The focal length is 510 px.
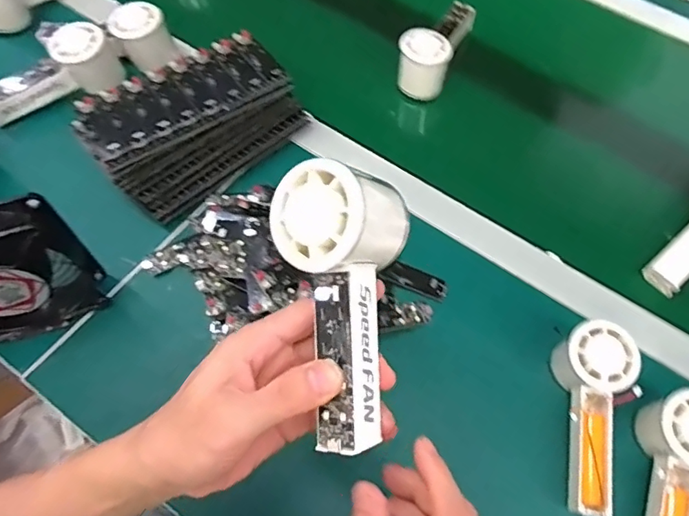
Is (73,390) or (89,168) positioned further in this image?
(89,168)

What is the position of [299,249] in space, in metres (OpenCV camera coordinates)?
(-0.022, -0.004, 0.265)

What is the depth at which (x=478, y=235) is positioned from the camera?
1.748 feet

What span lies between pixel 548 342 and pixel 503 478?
13.9 cm

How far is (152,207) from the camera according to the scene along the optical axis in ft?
1.71

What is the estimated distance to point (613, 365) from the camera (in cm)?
39.5

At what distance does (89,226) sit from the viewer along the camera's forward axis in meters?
0.67

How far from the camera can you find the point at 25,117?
0.61 metres

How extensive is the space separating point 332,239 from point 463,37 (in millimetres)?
518

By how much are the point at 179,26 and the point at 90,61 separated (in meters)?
0.26

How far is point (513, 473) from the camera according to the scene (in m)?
0.47

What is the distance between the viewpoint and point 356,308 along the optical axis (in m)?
0.27

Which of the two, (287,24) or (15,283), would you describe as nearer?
(15,283)

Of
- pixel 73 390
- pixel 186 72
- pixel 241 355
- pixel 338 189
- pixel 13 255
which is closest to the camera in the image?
pixel 338 189

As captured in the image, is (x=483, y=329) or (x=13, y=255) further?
(x=483, y=329)

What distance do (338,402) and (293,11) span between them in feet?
2.74

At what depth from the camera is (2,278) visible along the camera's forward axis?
1.398ft

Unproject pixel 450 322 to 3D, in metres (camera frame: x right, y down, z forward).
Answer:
(0.116, 0.070, 0.539)

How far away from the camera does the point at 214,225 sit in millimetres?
515

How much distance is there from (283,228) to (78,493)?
0.587 ft

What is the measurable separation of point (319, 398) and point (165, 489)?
10.0 cm

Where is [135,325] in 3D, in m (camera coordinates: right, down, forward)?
(-0.199, 0.066, 0.506)

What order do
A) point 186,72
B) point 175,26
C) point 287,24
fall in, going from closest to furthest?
point 186,72 < point 175,26 < point 287,24
